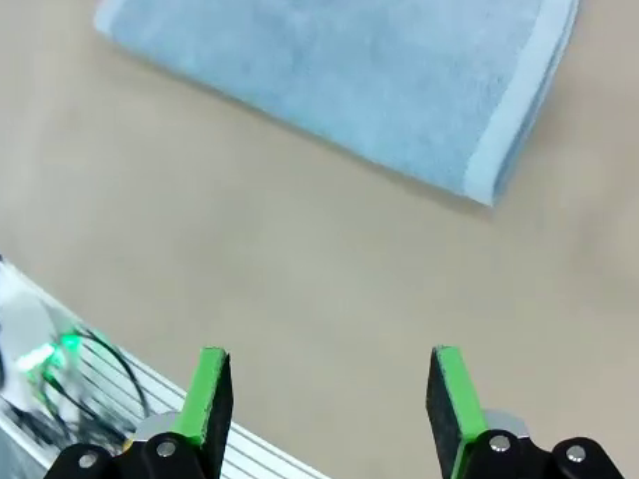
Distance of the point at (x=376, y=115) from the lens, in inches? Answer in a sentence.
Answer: Seen from the camera, the point at (x=376, y=115) lies at a depth of 13.0 inches.
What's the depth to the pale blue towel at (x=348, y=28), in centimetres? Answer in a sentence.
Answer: From where the picture was taken, the pale blue towel at (x=348, y=28) is about 32.6 centimetres away.
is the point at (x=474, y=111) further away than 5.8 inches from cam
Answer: yes
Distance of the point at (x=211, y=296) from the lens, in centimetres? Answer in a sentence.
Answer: The camera is separated from the point at (x=211, y=296) by 41.7 centimetres.
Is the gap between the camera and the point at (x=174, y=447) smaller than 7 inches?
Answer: yes
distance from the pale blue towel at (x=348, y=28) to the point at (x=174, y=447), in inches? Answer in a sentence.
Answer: The segment joining the pale blue towel at (x=348, y=28) and the point at (x=174, y=447) has a length of 11.8 inches.
